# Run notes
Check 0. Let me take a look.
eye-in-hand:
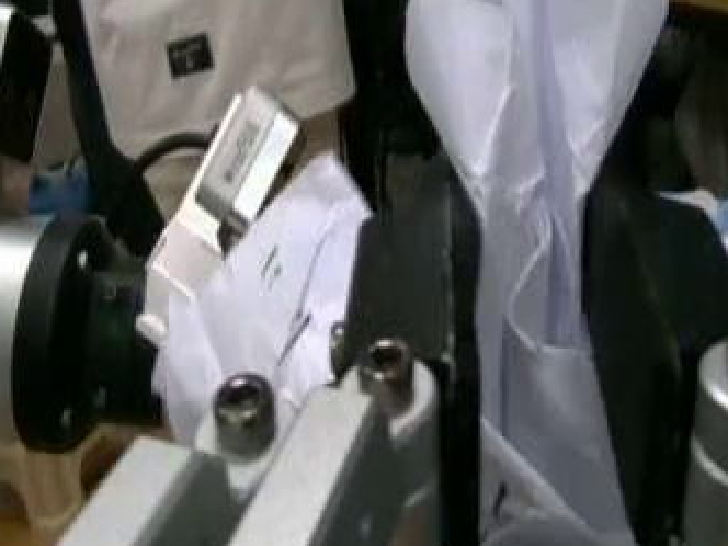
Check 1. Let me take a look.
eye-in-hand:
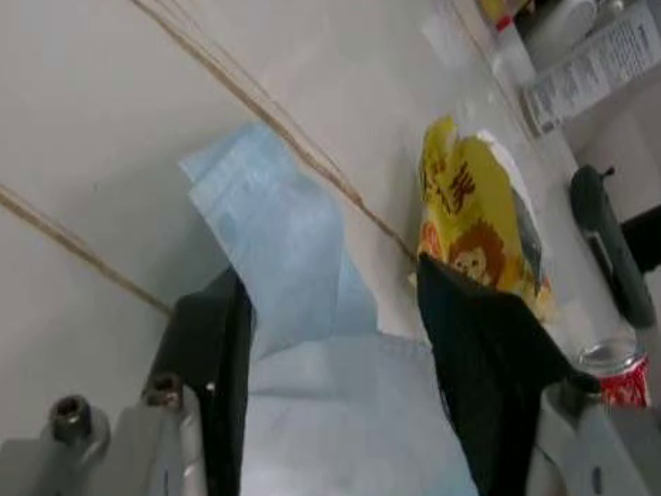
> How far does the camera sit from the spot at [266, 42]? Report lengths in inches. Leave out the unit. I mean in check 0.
30.9
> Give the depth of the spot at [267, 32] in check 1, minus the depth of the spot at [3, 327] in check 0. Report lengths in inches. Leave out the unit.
-2.0
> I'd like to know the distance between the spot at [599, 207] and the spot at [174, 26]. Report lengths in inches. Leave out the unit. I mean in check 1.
25.9
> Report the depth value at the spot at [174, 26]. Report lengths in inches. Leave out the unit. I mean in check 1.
6.6
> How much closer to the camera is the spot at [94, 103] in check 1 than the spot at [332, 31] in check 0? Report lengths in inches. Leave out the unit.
26.4
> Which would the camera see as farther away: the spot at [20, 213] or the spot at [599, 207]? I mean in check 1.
spot at [599, 207]
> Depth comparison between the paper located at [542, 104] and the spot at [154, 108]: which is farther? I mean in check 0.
spot at [154, 108]
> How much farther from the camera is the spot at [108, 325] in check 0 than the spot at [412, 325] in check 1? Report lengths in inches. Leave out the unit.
1.5
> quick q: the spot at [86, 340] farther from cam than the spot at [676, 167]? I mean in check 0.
no
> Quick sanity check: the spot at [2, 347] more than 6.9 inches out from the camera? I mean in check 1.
no
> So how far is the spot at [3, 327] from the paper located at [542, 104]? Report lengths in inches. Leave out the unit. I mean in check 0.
8.4
